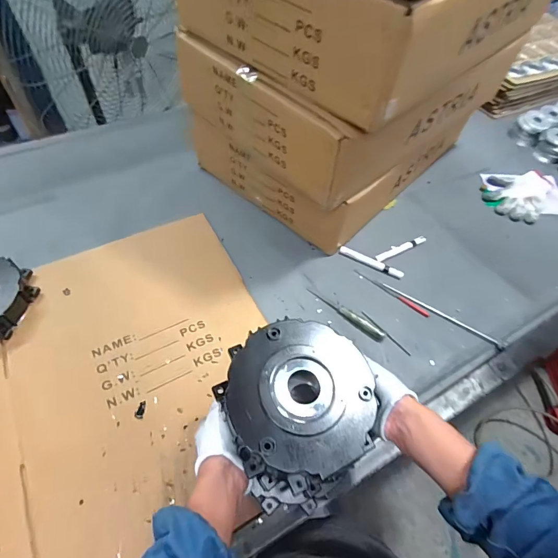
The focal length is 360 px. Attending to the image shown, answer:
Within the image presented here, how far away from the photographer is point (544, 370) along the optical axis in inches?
57.36

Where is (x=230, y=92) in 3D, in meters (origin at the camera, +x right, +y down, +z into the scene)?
(-0.089, -0.339, 0.657)

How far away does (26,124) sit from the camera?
6.222ft

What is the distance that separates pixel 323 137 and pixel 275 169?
0.16 meters

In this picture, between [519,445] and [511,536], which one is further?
[519,445]

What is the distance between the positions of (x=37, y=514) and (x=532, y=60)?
175.2 cm

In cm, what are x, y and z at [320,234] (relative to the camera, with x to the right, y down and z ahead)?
(9.0, -9.6, 77.5)

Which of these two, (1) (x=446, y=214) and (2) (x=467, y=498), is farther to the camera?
(1) (x=446, y=214)

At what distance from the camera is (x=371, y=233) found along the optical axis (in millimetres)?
850

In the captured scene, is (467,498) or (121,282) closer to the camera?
(467,498)

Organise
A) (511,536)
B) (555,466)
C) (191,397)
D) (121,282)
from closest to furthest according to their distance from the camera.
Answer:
(511,536)
(191,397)
(121,282)
(555,466)

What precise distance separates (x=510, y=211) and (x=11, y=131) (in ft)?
8.16

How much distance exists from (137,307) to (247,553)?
43.8 centimetres

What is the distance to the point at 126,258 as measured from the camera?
0.74 m

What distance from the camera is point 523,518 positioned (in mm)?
322

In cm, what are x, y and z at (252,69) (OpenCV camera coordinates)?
(-4.5, -34.9, 60.1)

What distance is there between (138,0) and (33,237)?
2.555ft

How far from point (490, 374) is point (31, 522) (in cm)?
76.1

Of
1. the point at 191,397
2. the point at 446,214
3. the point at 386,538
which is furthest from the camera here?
the point at 386,538

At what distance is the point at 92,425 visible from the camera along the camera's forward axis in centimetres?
56.5

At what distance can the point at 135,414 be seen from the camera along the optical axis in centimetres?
58.0

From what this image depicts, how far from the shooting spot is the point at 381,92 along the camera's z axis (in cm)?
46.9

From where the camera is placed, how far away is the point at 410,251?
0.82 meters
